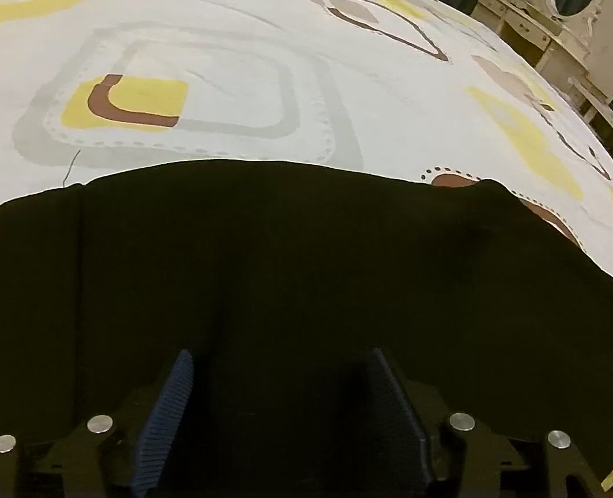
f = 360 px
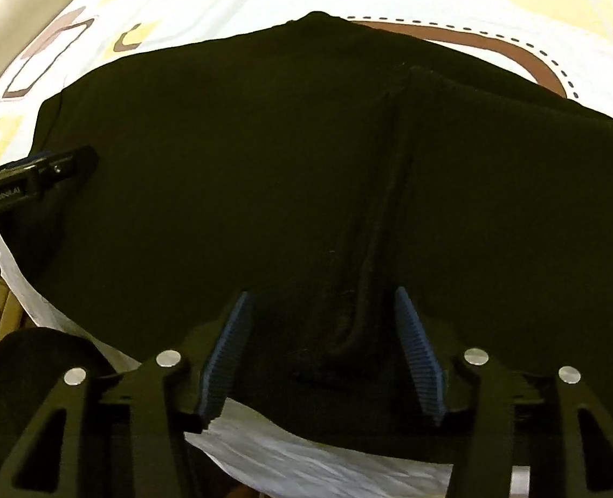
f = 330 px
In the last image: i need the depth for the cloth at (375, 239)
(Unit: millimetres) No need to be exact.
134mm.

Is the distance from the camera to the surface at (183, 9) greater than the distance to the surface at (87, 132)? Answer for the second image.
Yes.

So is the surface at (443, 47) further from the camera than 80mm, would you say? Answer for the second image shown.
Yes.

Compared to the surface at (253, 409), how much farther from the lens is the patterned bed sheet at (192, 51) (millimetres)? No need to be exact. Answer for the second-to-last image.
166mm.

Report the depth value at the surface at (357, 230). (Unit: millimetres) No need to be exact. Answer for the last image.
140mm.

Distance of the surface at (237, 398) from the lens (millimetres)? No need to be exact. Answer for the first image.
108mm.

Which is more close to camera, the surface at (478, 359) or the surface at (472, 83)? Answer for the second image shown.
The surface at (478, 359).

